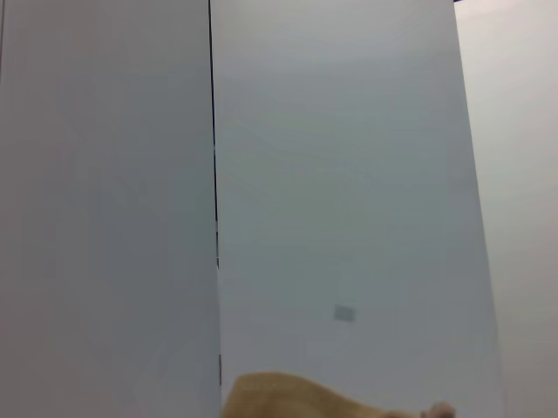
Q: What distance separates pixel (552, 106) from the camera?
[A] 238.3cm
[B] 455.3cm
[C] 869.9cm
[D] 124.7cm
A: [D] 124.7cm
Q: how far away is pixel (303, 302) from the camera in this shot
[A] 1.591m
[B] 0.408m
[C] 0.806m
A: [C] 0.806m
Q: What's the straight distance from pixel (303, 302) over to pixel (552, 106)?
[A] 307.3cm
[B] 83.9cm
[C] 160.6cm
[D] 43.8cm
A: [B] 83.9cm
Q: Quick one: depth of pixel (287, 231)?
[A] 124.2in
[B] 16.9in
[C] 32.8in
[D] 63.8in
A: [C] 32.8in
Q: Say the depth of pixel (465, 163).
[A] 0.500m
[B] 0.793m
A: [B] 0.793m
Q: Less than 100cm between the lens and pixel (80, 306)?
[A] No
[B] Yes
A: [B] Yes
